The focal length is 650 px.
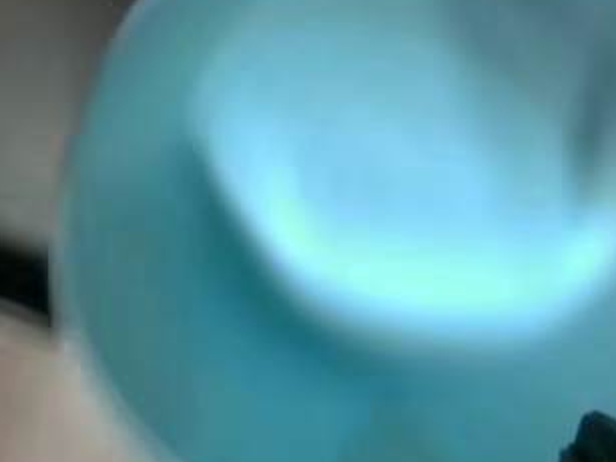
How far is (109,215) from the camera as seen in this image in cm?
12.2

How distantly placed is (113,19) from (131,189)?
0.107ft

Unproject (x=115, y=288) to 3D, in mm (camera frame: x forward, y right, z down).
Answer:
(122, -37, 11)

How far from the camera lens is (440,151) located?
135 mm

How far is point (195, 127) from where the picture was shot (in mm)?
130

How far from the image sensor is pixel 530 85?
5.15 inches

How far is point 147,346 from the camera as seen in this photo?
12.5 cm

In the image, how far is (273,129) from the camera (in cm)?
13.2

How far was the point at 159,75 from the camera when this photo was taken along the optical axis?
124 millimetres

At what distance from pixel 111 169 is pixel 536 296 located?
94 millimetres

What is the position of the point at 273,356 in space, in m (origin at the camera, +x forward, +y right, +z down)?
(0.140, -0.008, 0.027)

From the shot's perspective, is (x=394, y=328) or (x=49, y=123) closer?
(x=49, y=123)

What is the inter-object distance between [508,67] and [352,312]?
0.06 metres

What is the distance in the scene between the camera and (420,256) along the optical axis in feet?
0.47

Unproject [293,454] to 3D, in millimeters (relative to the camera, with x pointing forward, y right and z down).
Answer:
(133, -3, 46)

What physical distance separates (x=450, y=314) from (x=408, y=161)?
0.120 feet

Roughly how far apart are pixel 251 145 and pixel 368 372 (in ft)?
0.18

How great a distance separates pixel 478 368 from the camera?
14.8 cm

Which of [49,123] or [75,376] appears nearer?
[49,123]

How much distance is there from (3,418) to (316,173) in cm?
10.1

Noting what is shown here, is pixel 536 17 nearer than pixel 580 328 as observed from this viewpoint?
Yes
